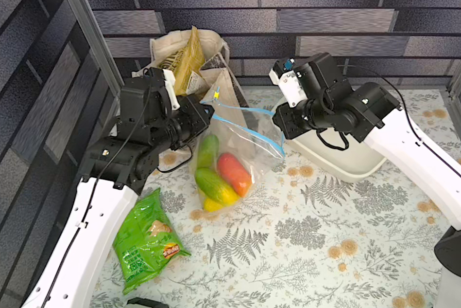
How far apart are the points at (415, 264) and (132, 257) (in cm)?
67.4
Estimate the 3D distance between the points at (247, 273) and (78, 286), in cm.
50.6
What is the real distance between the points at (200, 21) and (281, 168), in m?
0.506
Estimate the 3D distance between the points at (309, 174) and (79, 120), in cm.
69.0
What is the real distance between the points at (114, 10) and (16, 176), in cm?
52.4
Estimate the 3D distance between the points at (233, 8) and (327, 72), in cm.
58.4
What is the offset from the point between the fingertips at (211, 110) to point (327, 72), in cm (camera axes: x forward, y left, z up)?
-16.3, -21.1, 5.5
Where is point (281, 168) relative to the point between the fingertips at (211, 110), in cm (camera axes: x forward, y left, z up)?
30.9, -15.5, -16.1
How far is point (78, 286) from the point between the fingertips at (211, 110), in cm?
39.3
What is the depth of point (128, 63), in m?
1.185
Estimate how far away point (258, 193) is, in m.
0.982
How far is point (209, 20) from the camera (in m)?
1.069
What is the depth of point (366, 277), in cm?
84.5
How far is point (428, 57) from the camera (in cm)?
118.7
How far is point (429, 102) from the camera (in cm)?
119.8
